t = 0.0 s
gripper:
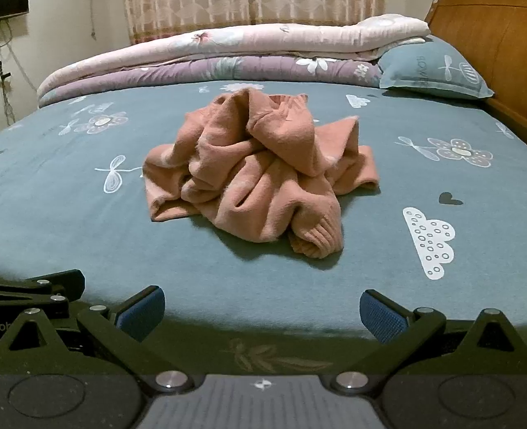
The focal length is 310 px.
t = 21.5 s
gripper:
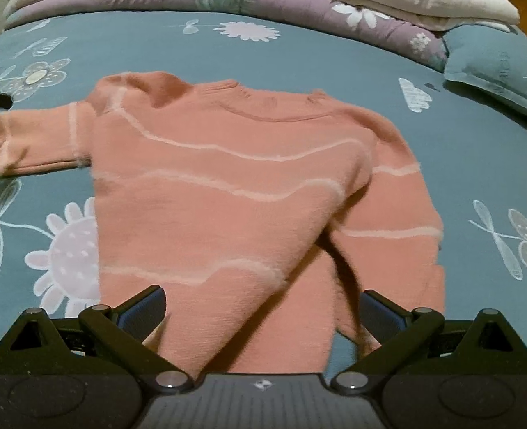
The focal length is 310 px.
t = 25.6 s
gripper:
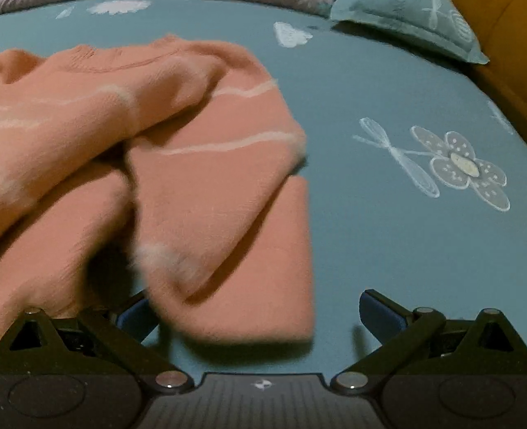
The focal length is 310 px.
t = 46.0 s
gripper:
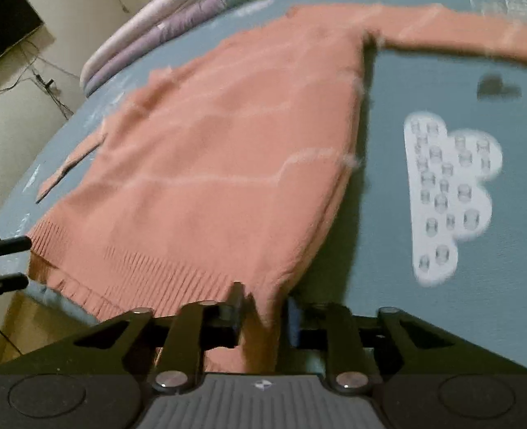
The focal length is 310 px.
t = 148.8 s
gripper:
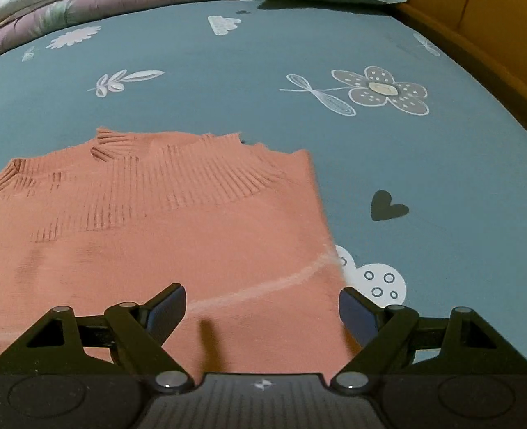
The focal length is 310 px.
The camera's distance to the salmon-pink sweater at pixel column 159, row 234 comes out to 0.229 m.
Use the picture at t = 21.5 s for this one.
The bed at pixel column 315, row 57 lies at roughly 0.559 m from the camera.
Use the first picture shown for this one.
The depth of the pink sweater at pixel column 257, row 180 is 0.346 m.
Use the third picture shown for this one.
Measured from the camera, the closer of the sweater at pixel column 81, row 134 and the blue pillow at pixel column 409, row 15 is the sweater.
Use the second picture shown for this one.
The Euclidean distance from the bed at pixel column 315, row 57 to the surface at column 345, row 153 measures 0.390 m.
